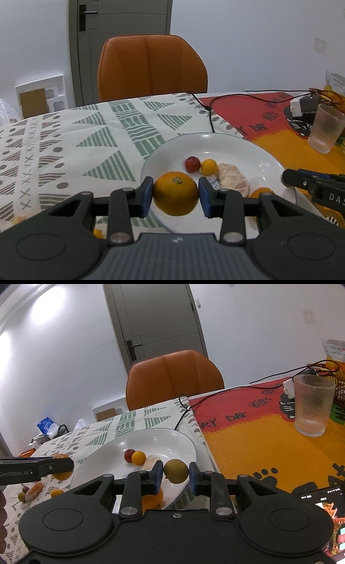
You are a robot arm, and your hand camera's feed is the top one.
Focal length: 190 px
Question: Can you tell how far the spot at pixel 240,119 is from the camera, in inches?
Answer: About 19 inches.

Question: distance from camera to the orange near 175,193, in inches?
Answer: About 5 inches.

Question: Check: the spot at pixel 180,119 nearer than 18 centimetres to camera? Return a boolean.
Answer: False

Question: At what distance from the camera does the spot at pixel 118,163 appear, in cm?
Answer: About 29 centimetres.

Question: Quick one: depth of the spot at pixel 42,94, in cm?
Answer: About 129 centimetres.

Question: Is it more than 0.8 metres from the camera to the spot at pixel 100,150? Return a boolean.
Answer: False

